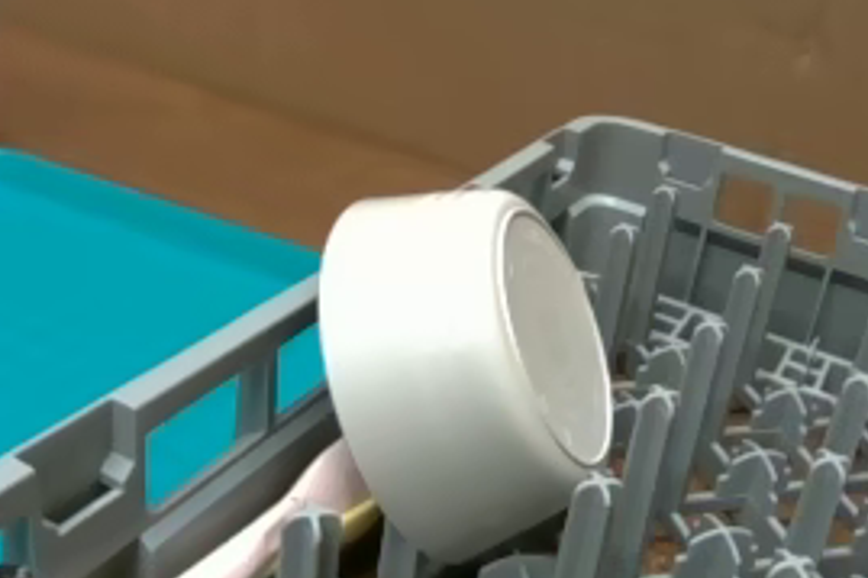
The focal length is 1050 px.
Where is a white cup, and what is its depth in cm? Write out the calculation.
Position in the image: (463, 343)
Endpoints: (417, 199), (513, 534)
Size in pixels = √((513 − 417)² + (534 − 199)²) = 348 px
True size ≈ 10.1 cm
Distance from the camera = focal length × true size ÷ size in pixels = 1050 × 10.1 ÷ 348 = 30.5 cm
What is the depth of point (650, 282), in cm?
48.7
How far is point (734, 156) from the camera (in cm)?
50.3
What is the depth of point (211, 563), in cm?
28.4
